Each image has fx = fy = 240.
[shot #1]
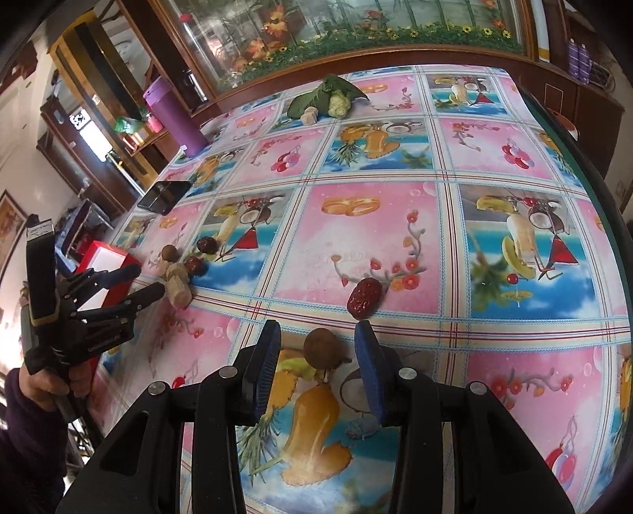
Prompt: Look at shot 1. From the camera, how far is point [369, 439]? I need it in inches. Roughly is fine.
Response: 4

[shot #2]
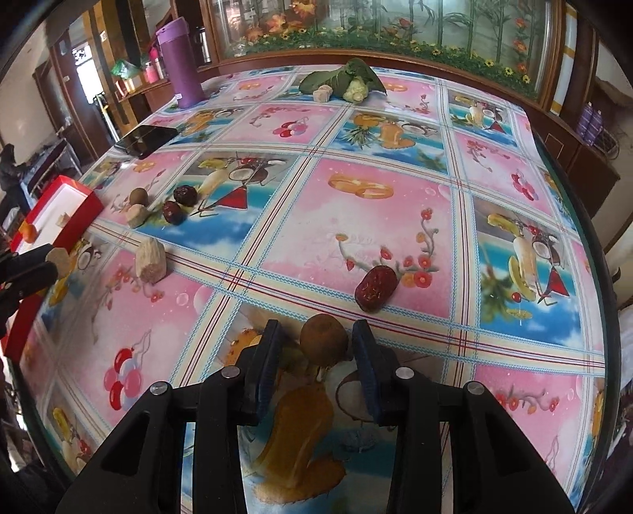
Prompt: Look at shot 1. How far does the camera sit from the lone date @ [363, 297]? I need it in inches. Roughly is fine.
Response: 6

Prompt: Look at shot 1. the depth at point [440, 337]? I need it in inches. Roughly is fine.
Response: 5

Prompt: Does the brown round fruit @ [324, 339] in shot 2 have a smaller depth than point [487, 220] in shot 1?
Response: yep

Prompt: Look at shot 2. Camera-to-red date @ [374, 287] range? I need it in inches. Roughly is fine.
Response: 5

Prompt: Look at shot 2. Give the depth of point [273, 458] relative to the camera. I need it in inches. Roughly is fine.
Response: 4

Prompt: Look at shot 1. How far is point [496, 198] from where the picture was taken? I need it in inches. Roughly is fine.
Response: 7

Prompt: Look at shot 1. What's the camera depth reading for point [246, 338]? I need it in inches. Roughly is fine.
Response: 7

